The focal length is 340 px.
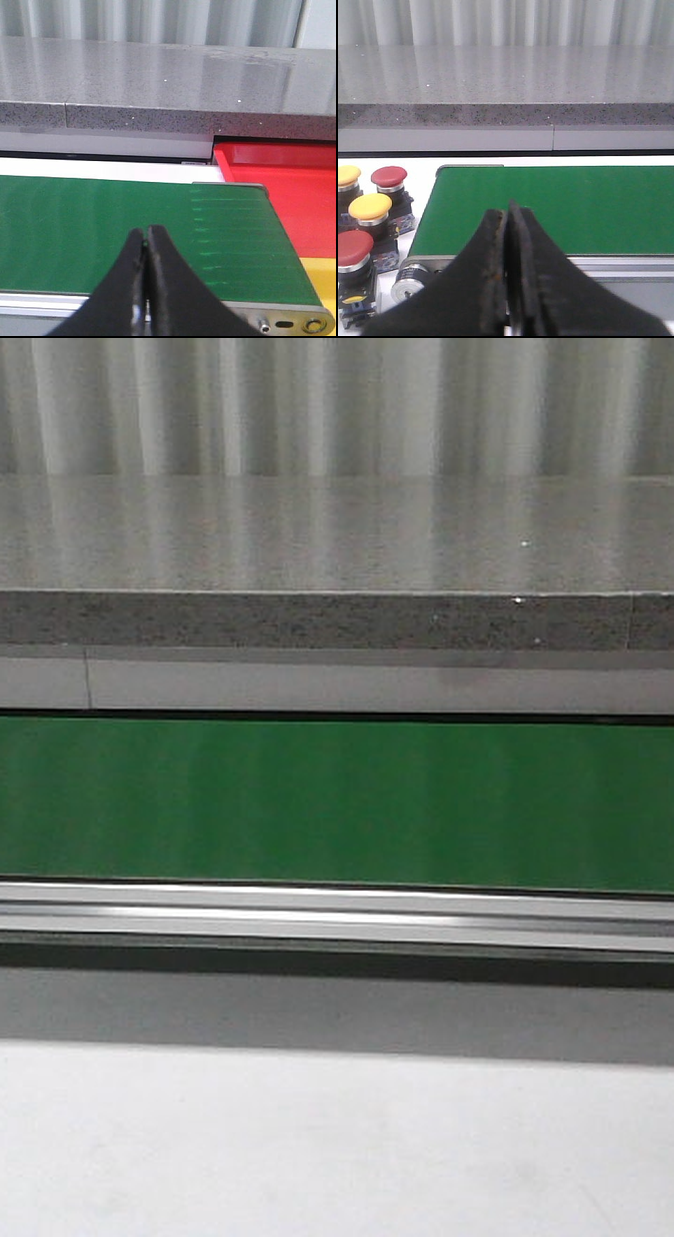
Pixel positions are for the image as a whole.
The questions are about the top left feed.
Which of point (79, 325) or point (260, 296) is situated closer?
point (79, 325)

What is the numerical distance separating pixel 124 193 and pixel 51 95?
26.5cm

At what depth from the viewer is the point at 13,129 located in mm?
514

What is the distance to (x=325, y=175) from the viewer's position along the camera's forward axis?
0.543 m

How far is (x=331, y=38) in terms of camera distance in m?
0.939

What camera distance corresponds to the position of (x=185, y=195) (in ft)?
1.125

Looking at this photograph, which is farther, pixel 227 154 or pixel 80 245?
pixel 227 154

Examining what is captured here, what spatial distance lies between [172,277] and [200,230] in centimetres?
22.0

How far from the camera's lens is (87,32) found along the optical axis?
3.018ft

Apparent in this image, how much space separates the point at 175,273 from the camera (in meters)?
0.083

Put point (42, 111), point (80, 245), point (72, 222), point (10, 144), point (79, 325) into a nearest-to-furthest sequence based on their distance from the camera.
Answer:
point (79, 325) → point (80, 245) → point (72, 222) → point (42, 111) → point (10, 144)

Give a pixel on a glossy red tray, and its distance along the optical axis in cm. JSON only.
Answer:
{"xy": [299, 196], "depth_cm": 48.7}

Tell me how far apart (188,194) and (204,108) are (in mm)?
200

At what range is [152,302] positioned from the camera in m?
0.090

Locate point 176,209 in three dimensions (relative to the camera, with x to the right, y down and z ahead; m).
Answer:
(0.007, 0.038, 0.323)

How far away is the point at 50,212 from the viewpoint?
30.5cm

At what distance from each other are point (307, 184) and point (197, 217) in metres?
0.268

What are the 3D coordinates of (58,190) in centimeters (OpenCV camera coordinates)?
(-10.7, 2.3, 33.5)
